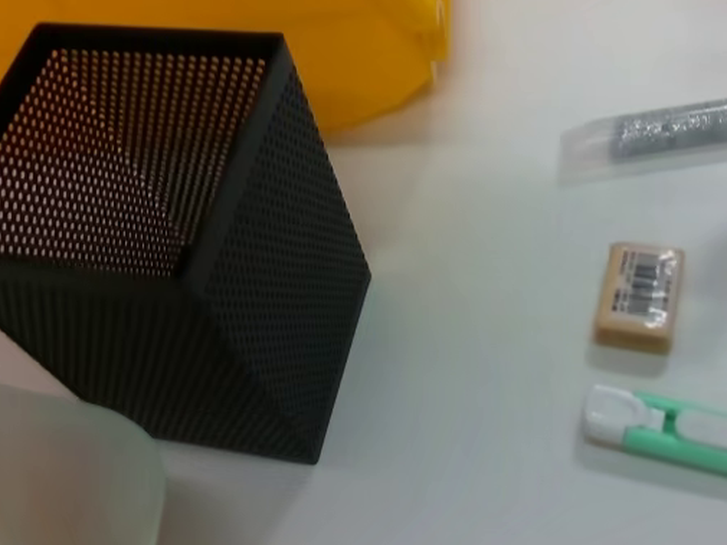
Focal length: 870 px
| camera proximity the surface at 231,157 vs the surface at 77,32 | the surface at 231,157 |
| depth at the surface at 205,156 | 26 cm |
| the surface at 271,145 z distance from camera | 21 cm |
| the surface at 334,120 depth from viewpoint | 34 cm |
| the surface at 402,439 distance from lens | 27 cm |
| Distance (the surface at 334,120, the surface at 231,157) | 14 cm |
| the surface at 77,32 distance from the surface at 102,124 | 3 cm |
